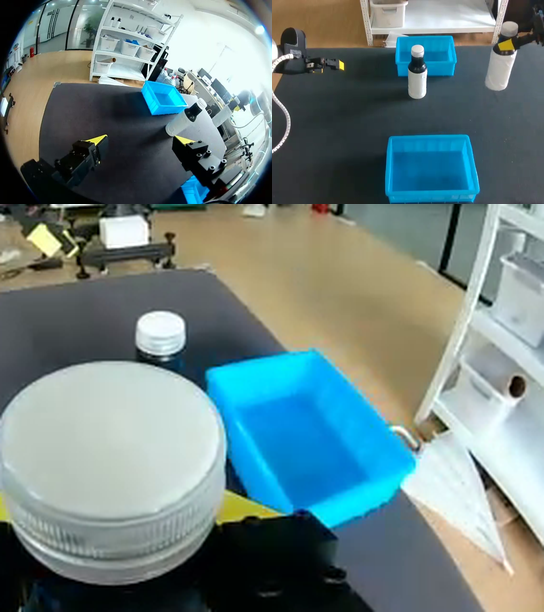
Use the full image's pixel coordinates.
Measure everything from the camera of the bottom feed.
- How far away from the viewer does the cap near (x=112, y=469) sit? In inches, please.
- about 2.6 in
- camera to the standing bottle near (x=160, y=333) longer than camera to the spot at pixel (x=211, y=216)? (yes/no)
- no
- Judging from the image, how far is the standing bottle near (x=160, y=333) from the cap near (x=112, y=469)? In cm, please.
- about 25.9 cm
